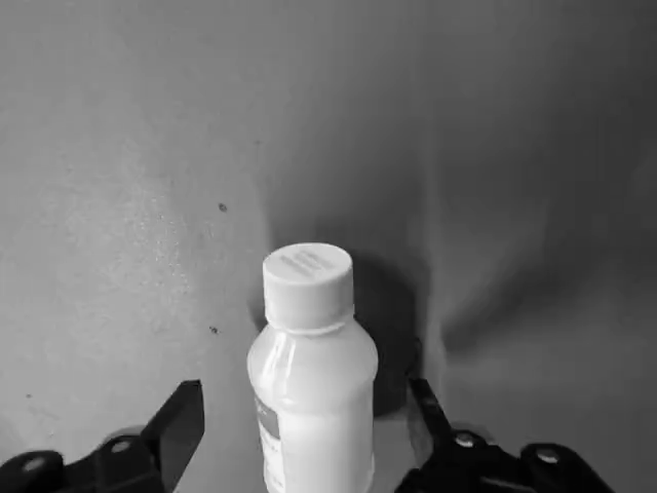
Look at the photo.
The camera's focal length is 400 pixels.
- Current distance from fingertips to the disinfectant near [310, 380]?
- 3.5 cm.
